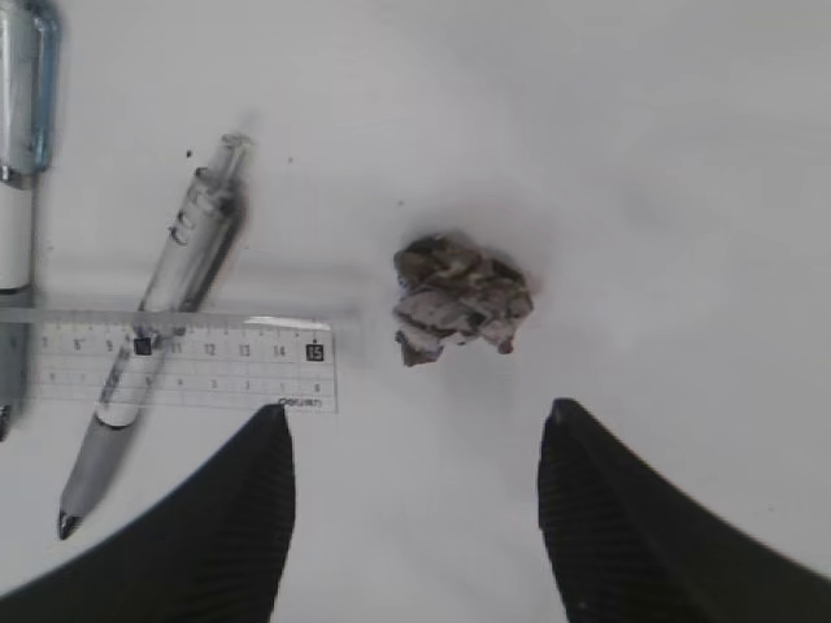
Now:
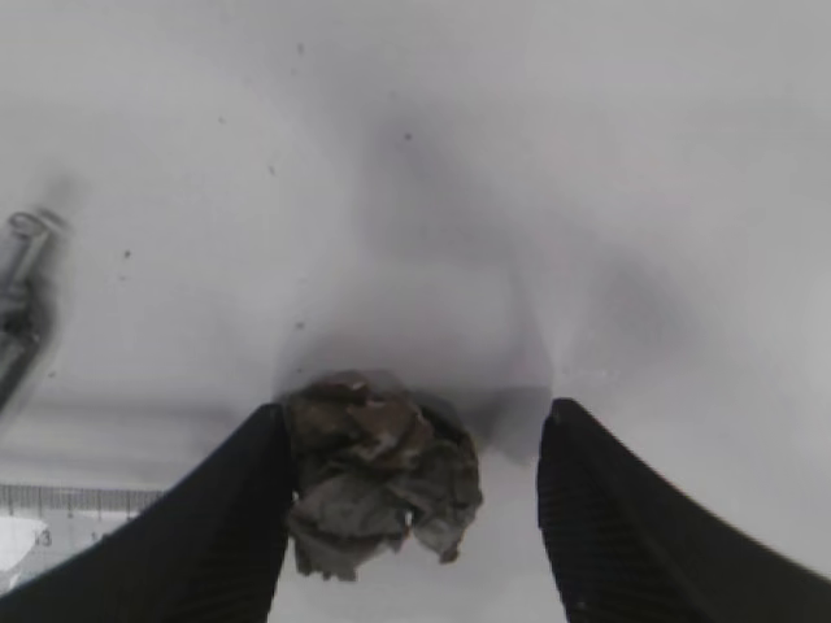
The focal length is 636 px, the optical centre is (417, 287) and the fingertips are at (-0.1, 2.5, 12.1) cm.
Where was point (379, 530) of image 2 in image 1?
[454, 326]
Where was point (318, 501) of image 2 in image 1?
[412, 303]
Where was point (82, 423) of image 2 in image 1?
[266, 281]
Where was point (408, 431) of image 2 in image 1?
[474, 264]
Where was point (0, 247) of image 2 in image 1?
[218, 155]
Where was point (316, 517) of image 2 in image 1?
[410, 311]
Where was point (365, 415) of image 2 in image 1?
[445, 255]
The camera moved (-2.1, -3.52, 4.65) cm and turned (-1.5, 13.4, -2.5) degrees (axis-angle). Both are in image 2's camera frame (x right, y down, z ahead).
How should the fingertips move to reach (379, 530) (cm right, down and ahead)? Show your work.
Match in image 1: (454, 326)
Lens distortion: small
With the camera's turn undone = (454, 326) rotated by (1.5, -13.4, 2.5) degrees = (303, 308)
Disparity in y = 308 - 530 = -222 px
Pixels from centre = 308 - 287 = 21 px
Depth = (focal length * move down - pixels from centre * move ahead) / disparity = (636 * (-3.52) - 21 * 4.65) / (-222) = (-2238.72 - 97.65) / (-222) = -2336.37 / (-222) = 10.5 cm
Right of the camera = (x - centre x) * depth / focal length = (379 - 417) * 10.5 / 636 = -0.6 cm
Down from the camera = (y - centre y) * depth / focal length = (530 - 287) * 10.5 / 636 = 4.0 cm
From the fingertips = (right, down, depth) - fingertips = (-0.6, 4.0, 10.5) - (-0.1, 2.5, 12.1) = (-0.5, 1.5, -1.6) cm
Would closing now pinch that exact spot? yes
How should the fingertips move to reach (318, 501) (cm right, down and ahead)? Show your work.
Match in image 1: (412, 303)
Lens distortion: small
With the camera's turn undone = (412, 303) rotated by (1.5, -13.4, 2.5) degrees = (260, 283)
Disparity in y = 283 - 501 = -218 px
Pixels from centre = 283 - 287 = -4 px
Depth = (focal length * move down - pixels from centre * move ahead) / disparity = (636 * (-3.52) - (-4) * 4.65) / (-218) = (-2238.72 - (-18.6)) / (-218) = -2220.12 / (-218) = 10.2 cm
Right of the camera = (x - centre x) * depth / focal length = (318 - 417) * 10.2 / 636 = -1.6 cm
Down from the camera = (y - centre y) * depth / focal length = (501 - 287) * 10.2 / 636 = 3.4 cm
From the fingertips = (right, down, depth) - fingertips = (-1.6, 3.4, 10.2) - (-0.1, 2.5, 12.1) = (-1.5, 0.9, -1.9) cm
Would closing now pinch that exact spot? yes
